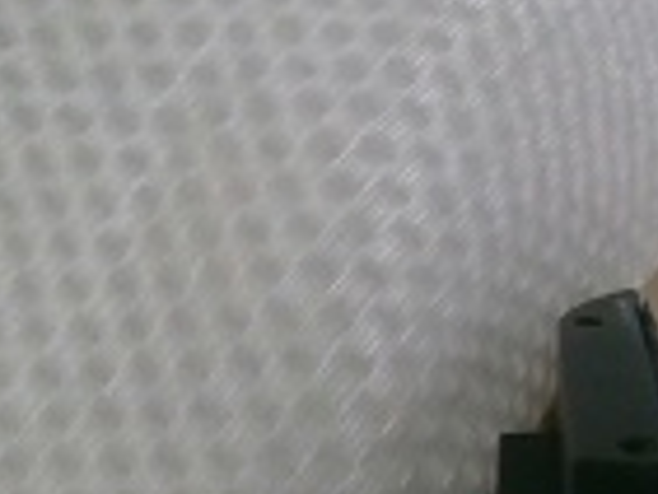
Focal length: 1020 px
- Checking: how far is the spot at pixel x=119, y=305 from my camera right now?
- About 4.4 inches from the camera.
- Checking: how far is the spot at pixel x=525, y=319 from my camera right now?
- About 5.1 inches from the camera.
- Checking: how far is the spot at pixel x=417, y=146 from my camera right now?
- About 5.3 inches from the camera.
